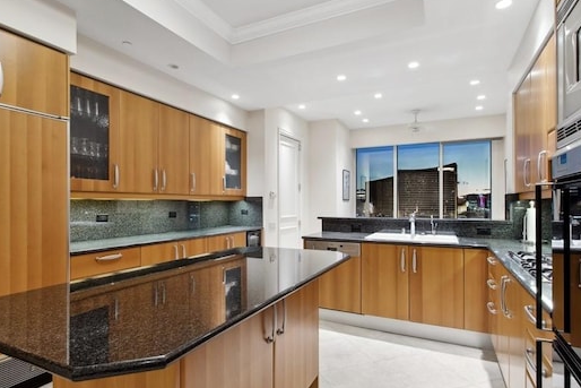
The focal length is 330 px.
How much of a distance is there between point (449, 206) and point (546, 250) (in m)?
4.88

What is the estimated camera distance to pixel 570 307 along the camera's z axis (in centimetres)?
92

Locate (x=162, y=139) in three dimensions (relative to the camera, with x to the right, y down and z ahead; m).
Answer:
(-1.35, -0.57, 3.41)

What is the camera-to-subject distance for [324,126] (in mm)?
6027

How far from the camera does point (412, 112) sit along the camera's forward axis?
222 inches

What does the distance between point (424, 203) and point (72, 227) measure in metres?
5.97

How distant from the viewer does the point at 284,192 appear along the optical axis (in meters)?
5.18

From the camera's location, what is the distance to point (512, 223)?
10.3 feet

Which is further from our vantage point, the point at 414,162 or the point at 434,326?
the point at 414,162

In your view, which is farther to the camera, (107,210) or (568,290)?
(107,210)

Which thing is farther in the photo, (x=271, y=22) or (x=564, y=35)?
(x=271, y=22)

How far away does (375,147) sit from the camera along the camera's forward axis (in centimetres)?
690

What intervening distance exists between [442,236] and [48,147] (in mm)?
3410

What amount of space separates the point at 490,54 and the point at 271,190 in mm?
2935

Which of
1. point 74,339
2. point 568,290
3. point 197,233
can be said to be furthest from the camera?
point 197,233

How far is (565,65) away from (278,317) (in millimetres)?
1429

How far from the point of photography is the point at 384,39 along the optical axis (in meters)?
2.69

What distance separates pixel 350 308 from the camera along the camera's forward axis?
3.26m

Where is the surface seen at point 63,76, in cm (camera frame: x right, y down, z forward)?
(-154, -80, 220)

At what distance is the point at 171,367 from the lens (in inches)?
37.3

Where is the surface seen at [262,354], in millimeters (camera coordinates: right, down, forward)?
(-122, 701, 1414)

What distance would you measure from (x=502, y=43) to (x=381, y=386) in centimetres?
292

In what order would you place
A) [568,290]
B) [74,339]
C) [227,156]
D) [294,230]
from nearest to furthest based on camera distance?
[74,339]
[568,290]
[227,156]
[294,230]
